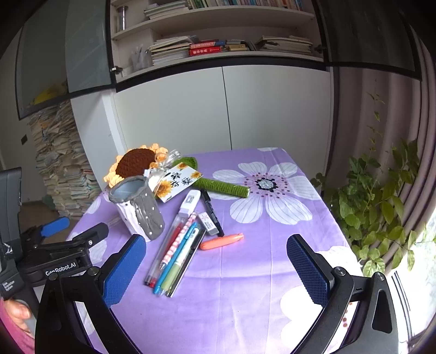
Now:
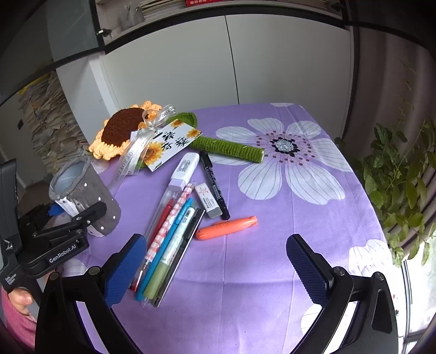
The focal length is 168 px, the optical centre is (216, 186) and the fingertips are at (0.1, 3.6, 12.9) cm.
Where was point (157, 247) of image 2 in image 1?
[172, 254]
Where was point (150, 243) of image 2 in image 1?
[166, 251]
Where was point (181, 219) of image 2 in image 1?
[189, 236]
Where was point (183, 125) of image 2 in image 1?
[187, 168]
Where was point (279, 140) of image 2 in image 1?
[262, 180]
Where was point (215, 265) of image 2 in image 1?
[214, 265]
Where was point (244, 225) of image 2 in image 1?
[234, 239]
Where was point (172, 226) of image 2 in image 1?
[182, 240]
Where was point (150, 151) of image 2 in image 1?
[161, 186]
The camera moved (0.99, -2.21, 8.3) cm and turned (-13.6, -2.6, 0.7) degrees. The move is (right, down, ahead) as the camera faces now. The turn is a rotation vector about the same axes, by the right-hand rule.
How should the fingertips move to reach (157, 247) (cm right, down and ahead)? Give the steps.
Same point in image 1: (172, 254)
Lens distortion: small
With the camera's turn undone = (172, 254) rotated by (13.6, 2.6, -0.7) degrees = (183, 211)
Disparity in y = 211 - 247 = -36 px
Pixels from centre = 211 - 186 = 25 px
Depth = (focal length · move down - pixels from centre · move ahead) / disparity = (168 · (-2.21) - 25 · 8.3) / (-36) = (-371.28 - 207.5) / (-36) = -578.78 / (-36) = 16.1 cm
Right of the camera ≈ -6.2 cm
Down from the camera ≈ 6.4 cm
Offset = (right, down, depth) - fingertips = (-6.2, 6.4, 16.1) - (0.1, 3.6, 12.9) = (-6.3, 2.8, 3.2) cm
If I closed now, would that point be between the fingertips? no
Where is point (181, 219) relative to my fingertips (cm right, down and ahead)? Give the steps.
Same point in image 1: (189, 236)
Lens distortion: small
With the camera's turn undone = (189, 236) rotated by (13.6, 2.6, -0.7) degrees = (198, 195)
Disparity in y = 195 - 219 = -24 px
Pixels from centre = 195 - 186 = 9 px
Depth = (focal length · move down - pixels from centre · move ahead) / disparity = (168 · (-2.21) - 9 · 8.3) / (-24) = (-371.28 - 74.7) / (-24) = -445.98 / (-24) = 18.6 cm
Right of the camera ≈ -4.0 cm
Down from the camera ≈ 3.8 cm
Offset = (right, down, depth) - fingertips = (-4.0, 3.8, 18.6) - (0.1, 3.6, 12.9) = (-4.1, 0.2, 5.7) cm
If I closed now, would that point be between the fingertips? no
